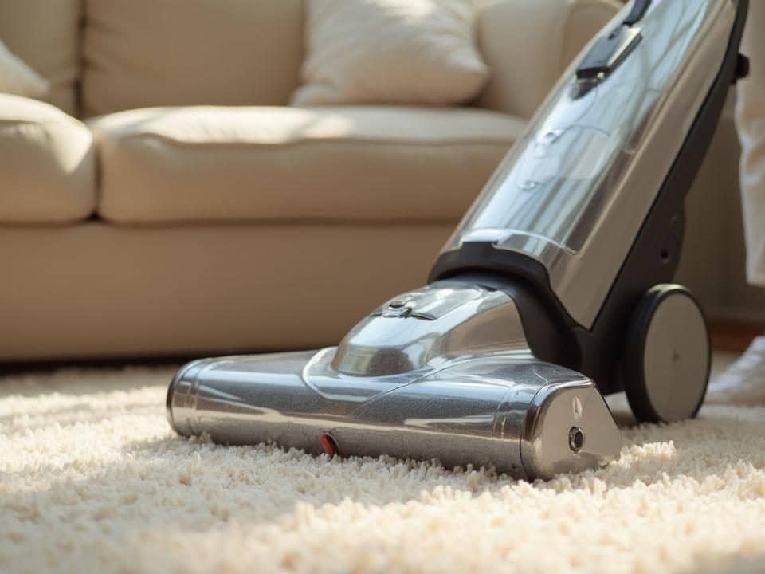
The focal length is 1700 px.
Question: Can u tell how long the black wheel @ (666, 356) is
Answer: 0.10 meters

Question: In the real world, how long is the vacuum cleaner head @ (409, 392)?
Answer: 0.29 meters

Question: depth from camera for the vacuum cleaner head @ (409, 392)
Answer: 1.14 meters

